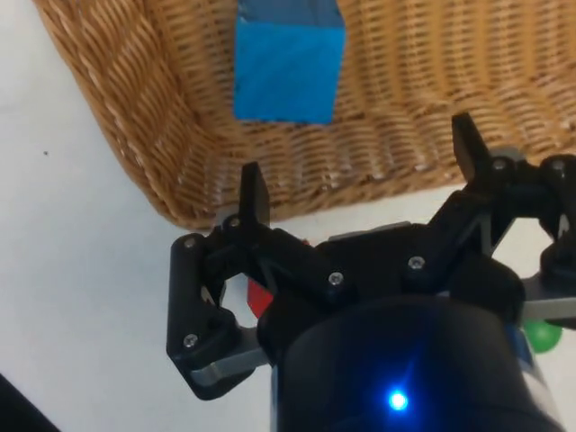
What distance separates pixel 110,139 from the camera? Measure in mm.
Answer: 283 millimetres
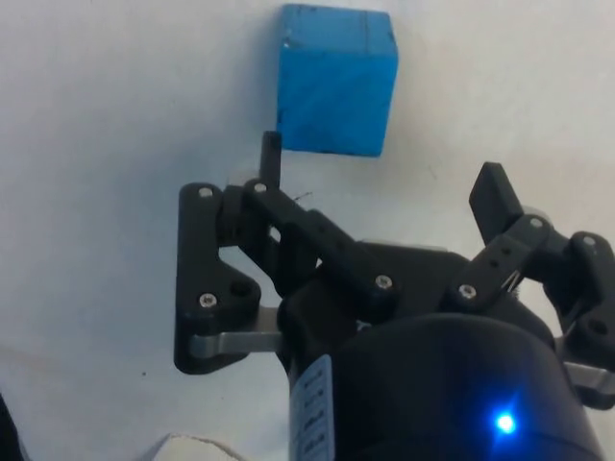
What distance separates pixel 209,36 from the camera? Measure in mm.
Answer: 286 millimetres
